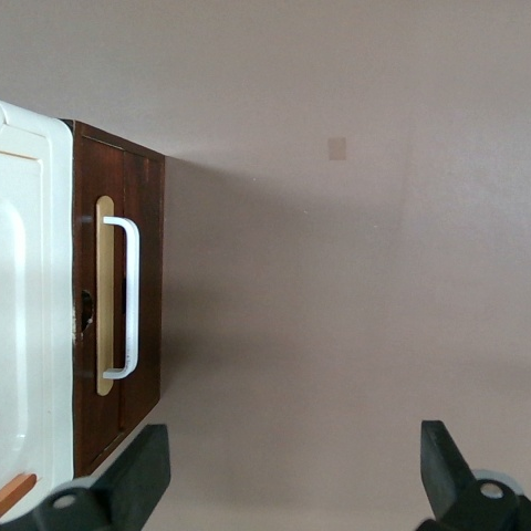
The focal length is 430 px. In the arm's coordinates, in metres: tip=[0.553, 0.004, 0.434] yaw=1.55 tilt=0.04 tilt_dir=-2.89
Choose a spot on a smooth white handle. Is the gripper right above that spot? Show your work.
Smooth white handle: pixel (129, 227)
Spot straight below the gripper: (317, 271)
Gap right in the image: about -0.184 m
Gap up in the image: about 0.065 m
Image right, in the arm's axes = (cos(yaw), sin(yaw)) = (cos(1.55), sin(1.55)) = (0.021, 1.000)
Image up, in the arm's axes = (-sin(yaw), cos(yaw)) = (-1.000, 0.021)
Move = gap right * image right + gap up * image up = -0.184 * (0.021, 1.000) + 0.065 * (-1.000, 0.021) = (-0.069, -0.183) m
Target = tip + move = (0.553, 0.004) + (-0.069, -0.183) = (0.484, -0.179) m
Length of the move = sqrt((-0.069)^2 + (-0.183)^2) = 0.196 m
Lined up (within 0.02 m)? 0.196 >= 0.02, so no
